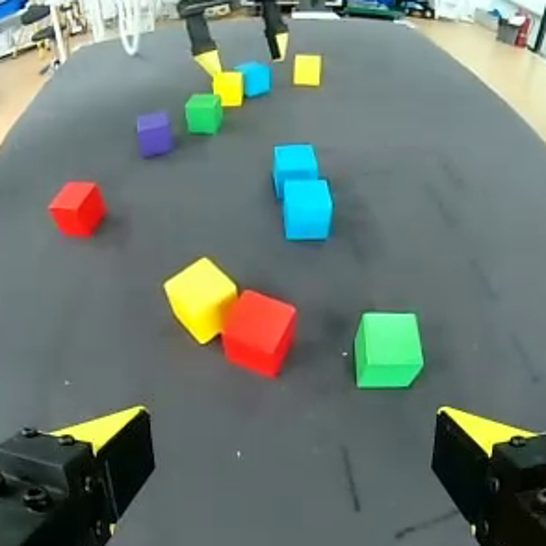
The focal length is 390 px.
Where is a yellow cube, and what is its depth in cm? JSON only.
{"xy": [203, 294], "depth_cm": 20.4}
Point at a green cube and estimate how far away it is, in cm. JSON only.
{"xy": [389, 350], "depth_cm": 19.0}
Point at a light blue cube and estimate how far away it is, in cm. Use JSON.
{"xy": [305, 197], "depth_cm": 25.8}
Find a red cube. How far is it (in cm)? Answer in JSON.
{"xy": [78, 207], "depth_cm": 24.8}
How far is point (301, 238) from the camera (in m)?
0.28
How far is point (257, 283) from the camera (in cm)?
24.9
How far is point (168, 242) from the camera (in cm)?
26.8
